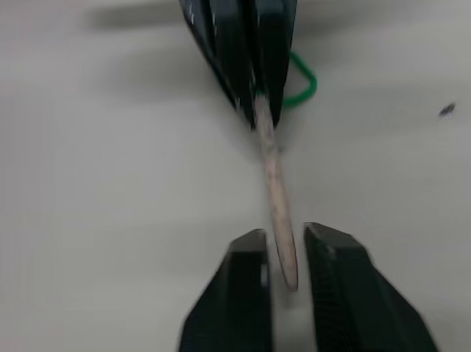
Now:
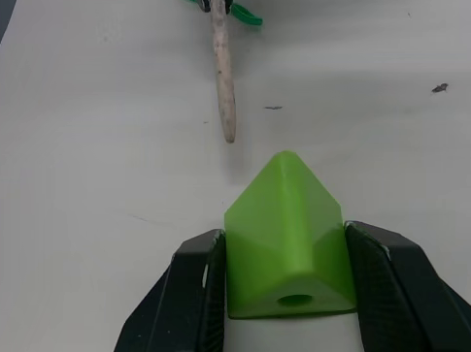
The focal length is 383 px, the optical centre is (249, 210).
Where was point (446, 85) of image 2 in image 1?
[453, 106]
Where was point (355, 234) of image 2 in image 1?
on the gripper
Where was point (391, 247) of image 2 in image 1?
on the gripper
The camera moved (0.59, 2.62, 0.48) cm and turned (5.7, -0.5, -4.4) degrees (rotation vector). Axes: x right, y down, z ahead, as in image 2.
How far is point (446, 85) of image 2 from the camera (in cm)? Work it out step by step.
In image 1: (453, 106)
Lens distortion: small
Corrected for the turn = (453, 106) rotated by (-5.7, 0.5, 4.4) degrees = (459, 161)
Disparity in y = 161 - 85 = 76 px
Pixels from centre = 161 - 210 = -49 px
Depth = (focal length × move down - pixels from centre × move ahead) / disparity = (383 × 2.62 - (-49) × 0.48) / 76 = (1003.46 - (-23.52)) / 76 = 1026.98 / 76 = 13.5 cm
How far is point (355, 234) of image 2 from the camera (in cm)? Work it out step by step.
In image 1: it moves with the camera, so can't triangulate
Depth by eye ≈ 8.8 cm
